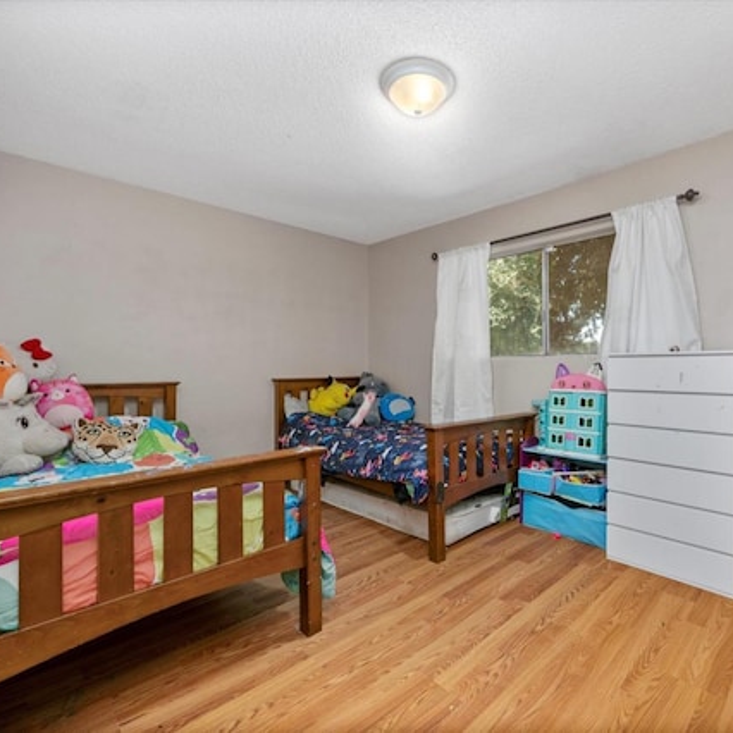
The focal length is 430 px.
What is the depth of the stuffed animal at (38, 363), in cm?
243.7
